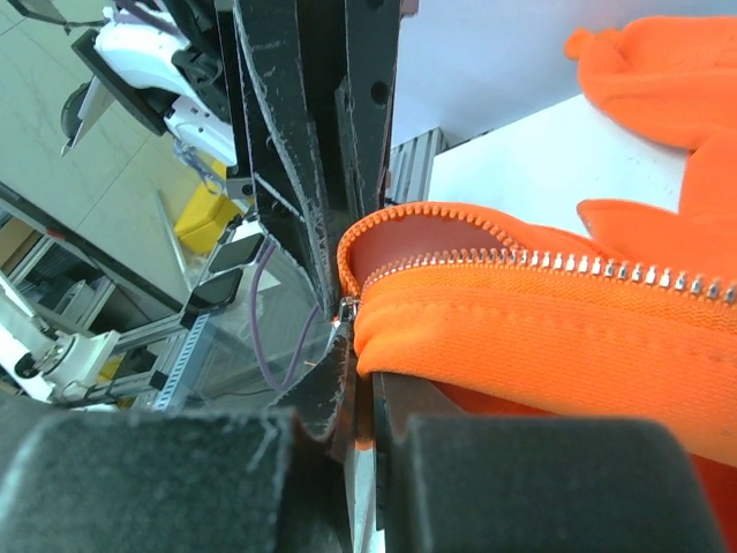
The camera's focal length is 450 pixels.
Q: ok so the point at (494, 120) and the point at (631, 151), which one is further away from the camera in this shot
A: the point at (494, 120)
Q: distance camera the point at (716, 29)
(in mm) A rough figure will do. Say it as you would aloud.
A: four hundred seventy-three millimetres
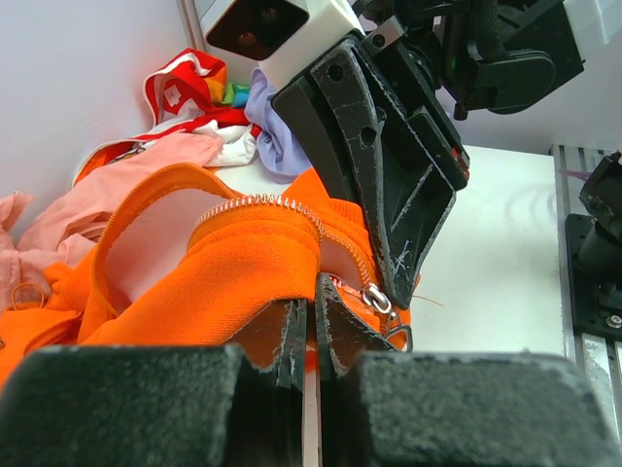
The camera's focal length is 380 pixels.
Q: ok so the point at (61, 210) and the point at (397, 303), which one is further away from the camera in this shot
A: the point at (61, 210)
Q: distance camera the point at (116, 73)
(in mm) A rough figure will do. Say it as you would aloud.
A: six hundred sixty-three millimetres
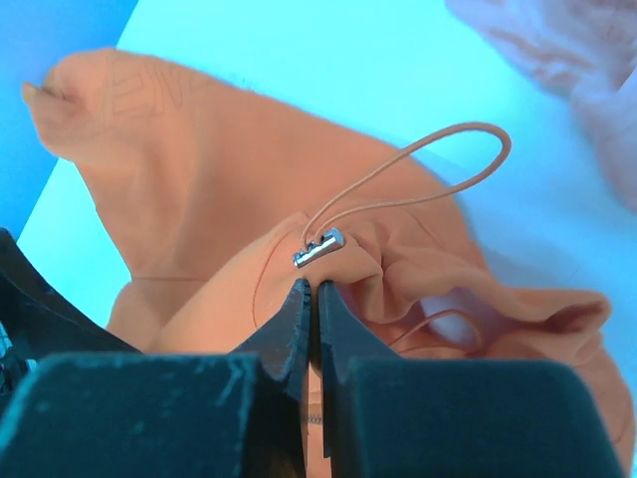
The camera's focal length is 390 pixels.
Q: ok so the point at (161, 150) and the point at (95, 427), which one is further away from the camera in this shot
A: the point at (161, 150)
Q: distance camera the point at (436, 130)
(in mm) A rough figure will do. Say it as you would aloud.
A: two hundred seventy-three millimetres
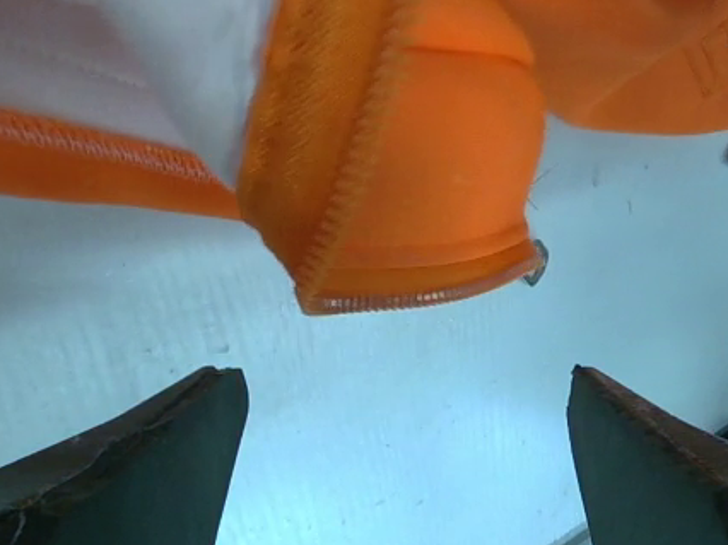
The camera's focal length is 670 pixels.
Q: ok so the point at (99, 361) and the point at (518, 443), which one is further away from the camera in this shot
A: the point at (518, 443)
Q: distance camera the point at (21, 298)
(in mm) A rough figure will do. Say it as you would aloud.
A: one hundred eighty-nine millimetres
